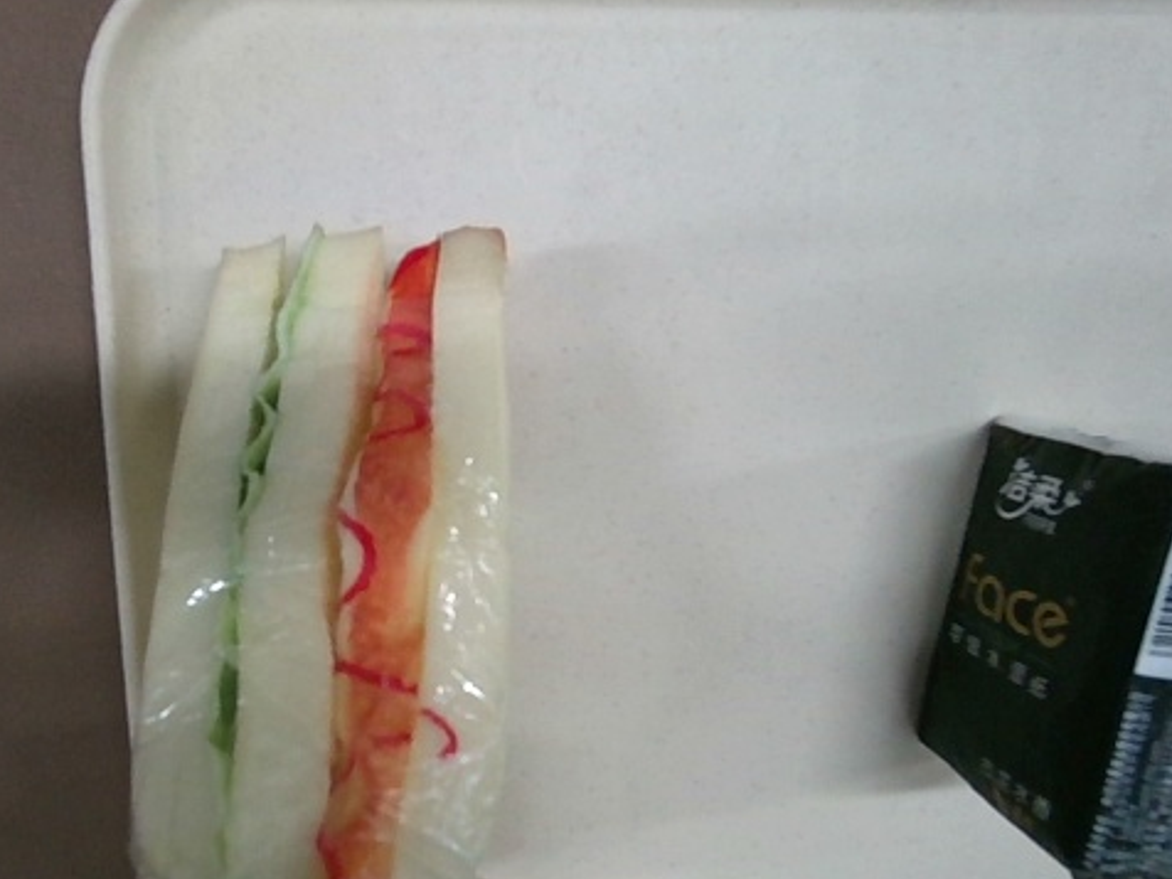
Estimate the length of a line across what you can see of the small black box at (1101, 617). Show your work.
Physical size ~ 7.1 cm
Edges: (1048, 852), (1138, 459)
Apparent size = sqrt((1138 - 1048)**2 + (852 - 459)**2) = 403 px
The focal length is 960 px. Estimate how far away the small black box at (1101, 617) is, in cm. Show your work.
Distance from the camera = focal length * physical size / apparent size = 960 * 7.1 / 403 = 16.9 cm
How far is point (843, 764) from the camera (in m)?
0.215
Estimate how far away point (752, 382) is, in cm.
19.7
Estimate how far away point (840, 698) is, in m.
0.212
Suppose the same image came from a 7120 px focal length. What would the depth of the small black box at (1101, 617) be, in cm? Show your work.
Distance from the camera = focal length * physical size / apparent size = 7120 * 7.1 / 403 = 125.4 cm
